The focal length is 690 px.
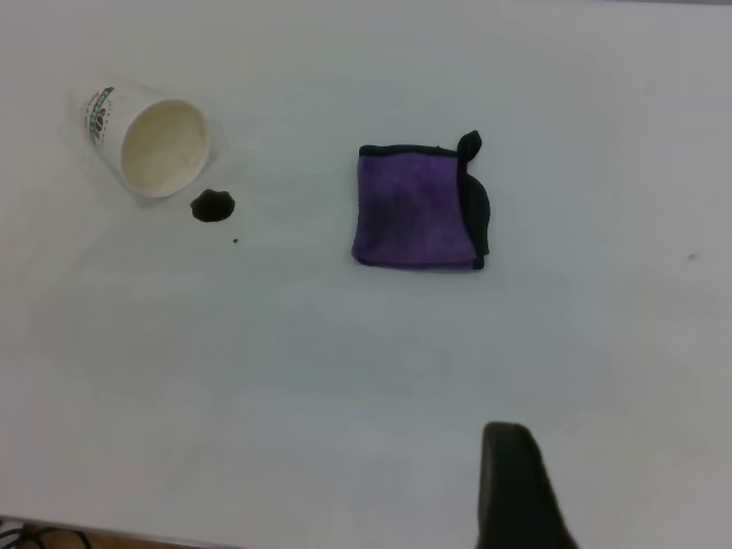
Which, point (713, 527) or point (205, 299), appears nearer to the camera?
point (713, 527)

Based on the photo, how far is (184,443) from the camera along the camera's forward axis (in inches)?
19.75

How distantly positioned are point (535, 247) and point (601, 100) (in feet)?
0.565

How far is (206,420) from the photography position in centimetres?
50.9

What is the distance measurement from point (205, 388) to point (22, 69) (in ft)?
1.385

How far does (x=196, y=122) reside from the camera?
0.626 meters

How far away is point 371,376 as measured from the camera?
0.516 meters

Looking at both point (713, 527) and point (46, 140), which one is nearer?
point (713, 527)

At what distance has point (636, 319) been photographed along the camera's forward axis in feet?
1.713

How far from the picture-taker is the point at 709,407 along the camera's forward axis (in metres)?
0.484

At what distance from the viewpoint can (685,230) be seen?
0.558 m

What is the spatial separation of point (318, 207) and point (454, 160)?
0.126 meters

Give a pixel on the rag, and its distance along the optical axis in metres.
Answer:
(416, 208), 0.585 metres

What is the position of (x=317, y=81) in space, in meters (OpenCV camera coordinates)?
(-0.041, -0.192, 0.673)

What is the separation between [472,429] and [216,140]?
1.161ft

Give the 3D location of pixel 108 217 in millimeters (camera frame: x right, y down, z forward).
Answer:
(-220, -55, 613)

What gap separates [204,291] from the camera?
565mm

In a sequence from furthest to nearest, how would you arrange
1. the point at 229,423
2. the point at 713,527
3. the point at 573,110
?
the point at 573,110
the point at 229,423
the point at 713,527
